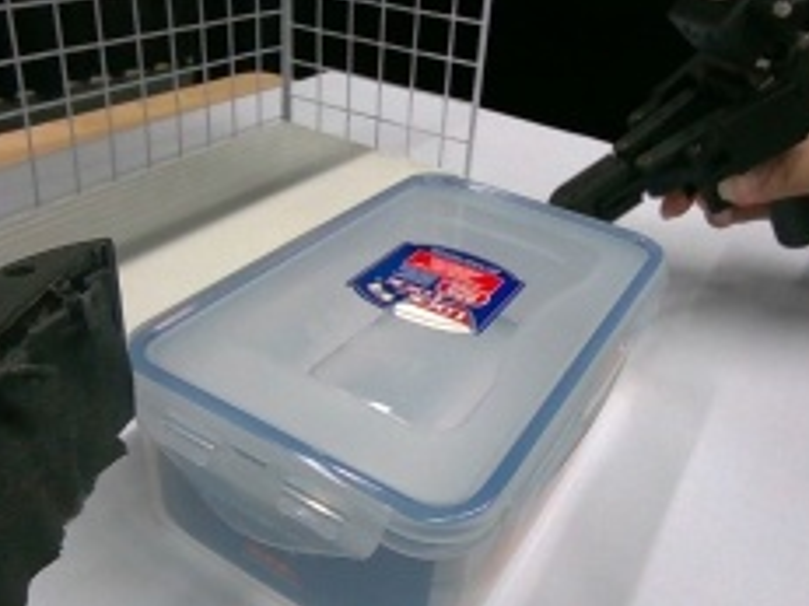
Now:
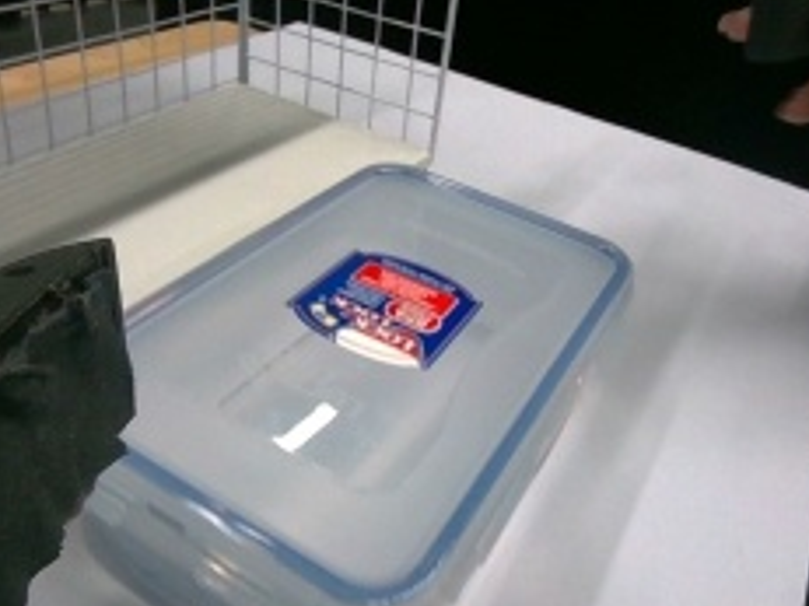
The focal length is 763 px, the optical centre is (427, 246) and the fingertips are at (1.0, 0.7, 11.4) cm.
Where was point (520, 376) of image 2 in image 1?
[566, 340]
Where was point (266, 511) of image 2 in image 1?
[340, 446]
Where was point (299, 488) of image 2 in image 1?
[369, 428]
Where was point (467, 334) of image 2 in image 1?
[514, 307]
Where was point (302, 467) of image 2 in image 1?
[371, 412]
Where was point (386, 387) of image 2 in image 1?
[443, 348]
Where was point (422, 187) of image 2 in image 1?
[462, 192]
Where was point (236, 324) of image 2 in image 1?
[302, 300]
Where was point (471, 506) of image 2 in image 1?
[527, 442]
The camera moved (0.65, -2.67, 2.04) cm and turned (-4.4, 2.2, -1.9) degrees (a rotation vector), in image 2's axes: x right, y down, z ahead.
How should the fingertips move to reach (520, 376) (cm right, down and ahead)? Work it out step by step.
Match in image 1: (566, 340)
Lens distortion: small
With the camera's turn undone = (566, 340) rotated by (4.4, -2.2, 1.9) degrees = (533, 285)
Shift in y = 285 - 376 = -91 px
Pixels from centre = 285 - 246 = 39 px
Depth = (focal length * move down - pixels from centre * move ahead) / shift = (763 * (-2.67) - 39 * 2.04) / (-91) = (-2037.21 - 79.56) / (-91) = -2116.77 / (-91) = 23.3 cm
Right of the camera = (x - centre x) * depth / focal length = (520 - 427) * 23.3 / 763 = 2.8 cm
Down from the camera = (y - centre y) * depth / focal length = (376 - 246) * 23.3 / 763 = 4.0 cm
Offset = (right, down, depth) - fingertips = (2.8, 4.0, 23.3) - (1.0, 0.7, 11.4) = (1.8, 3.3, 11.9) cm
Is that point where the fingertips would close? no
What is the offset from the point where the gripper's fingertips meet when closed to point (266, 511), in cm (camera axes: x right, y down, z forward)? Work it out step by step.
Match in image 1: (340, 446)
Lens distortion: small
With the camera's turn undone = (340, 446) rotated by (4.4, -2.2, 1.9) degrees = (306, 382)
Shift in y = 382 - 511 = -129 px
Pixels from centre = 382 - 246 = 136 px
Depth = (focal length * move down - pixels from centre * move ahead) / shift = (763 * (-2.67) - 136 * 2.04) / (-129) = (-2037.21 - 277.44) / (-129) = -2314.65 / (-129) = 17.9 cm
Right of the camera = (x - centre x) * depth / focal length = (266 - 427) * 17.9 / 763 = -3.8 cm
Down from the camera = (y - centre y) * depth / focal length = (511 - 246) * 17.9 / 763 = 6.2 cm
Offset = (right, down, depth) - fingertips = (-3.8, 6.2, 17.9) - (1.0, 0.7, 11.4) = (-4.8, 5.5, 6.5) cm
Is that point where the fingertips would close? no
